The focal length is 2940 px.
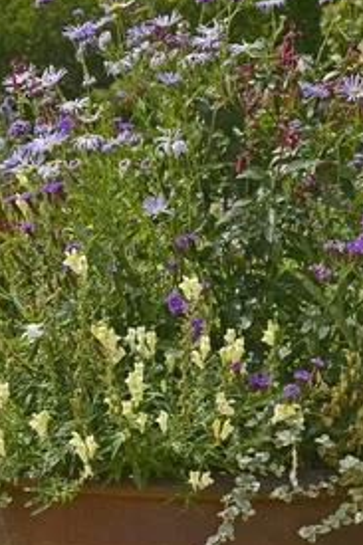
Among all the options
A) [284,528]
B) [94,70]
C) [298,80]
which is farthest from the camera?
[94,70]

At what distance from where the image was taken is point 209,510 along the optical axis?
5.40 meters

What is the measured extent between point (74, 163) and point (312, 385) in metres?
0.85

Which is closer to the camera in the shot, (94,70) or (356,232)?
(356,232)

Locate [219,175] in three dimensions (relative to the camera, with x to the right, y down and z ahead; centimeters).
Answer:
(8, -20, 604)

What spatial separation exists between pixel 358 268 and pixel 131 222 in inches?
21.4

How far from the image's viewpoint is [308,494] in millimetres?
5345

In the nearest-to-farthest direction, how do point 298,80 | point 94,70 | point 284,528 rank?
1. point 284,528
2. point 298,80
3. point 94,70

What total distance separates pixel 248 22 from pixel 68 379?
2971cm

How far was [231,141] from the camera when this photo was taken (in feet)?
19.5

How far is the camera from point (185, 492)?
538 centimetres

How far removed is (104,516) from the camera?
5.47 metres

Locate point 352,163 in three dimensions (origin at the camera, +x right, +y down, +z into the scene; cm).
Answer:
(36, -23, 625)

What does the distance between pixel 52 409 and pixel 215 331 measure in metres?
0.41

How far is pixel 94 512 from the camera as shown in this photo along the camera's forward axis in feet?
18.0

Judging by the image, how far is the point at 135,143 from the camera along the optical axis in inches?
244

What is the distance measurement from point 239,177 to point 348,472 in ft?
2.17

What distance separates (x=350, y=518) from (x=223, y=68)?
1.06m

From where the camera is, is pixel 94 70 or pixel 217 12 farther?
pixel 94 70

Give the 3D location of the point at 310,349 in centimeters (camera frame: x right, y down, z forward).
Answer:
(25, 15, 568)

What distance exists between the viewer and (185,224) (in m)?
5.87

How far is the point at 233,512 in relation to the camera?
17.0 feet

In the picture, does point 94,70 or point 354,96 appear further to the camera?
point 94,70
